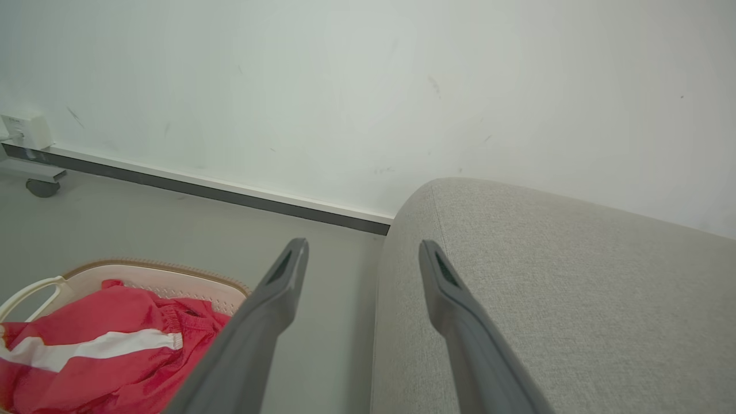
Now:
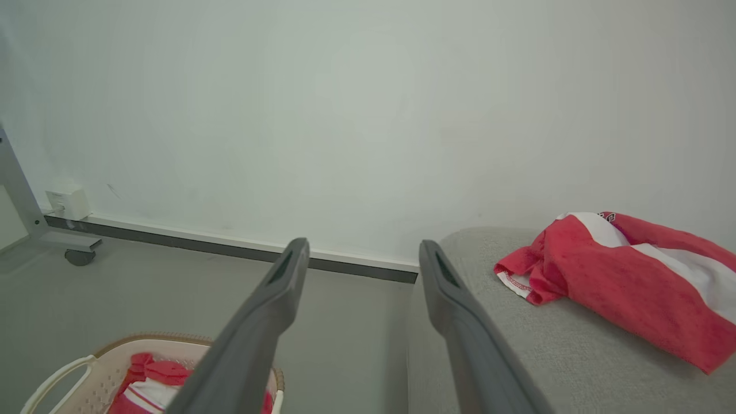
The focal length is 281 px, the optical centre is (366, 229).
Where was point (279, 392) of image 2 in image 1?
hidden
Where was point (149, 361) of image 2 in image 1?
[121, 287]
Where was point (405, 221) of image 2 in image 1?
[382, 173]
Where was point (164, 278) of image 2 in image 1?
[133, 214]
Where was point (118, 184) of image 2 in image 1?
[82, 112]
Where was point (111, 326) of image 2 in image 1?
[79, 257]
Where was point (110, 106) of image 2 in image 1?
[73, 23]
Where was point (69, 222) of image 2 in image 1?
[29, 151]
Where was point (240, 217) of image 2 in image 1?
[214, 156]
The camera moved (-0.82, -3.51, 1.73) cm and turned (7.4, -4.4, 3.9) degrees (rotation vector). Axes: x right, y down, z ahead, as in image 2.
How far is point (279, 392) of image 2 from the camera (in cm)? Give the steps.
In image 1: hidden, so can't triangulate
Depth ≈ 38.1 cm
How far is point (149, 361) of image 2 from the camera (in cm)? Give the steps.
In image 1: (121, 287)
Lens distortion: too large to triangulate
Depth ≈ 42.5 cm
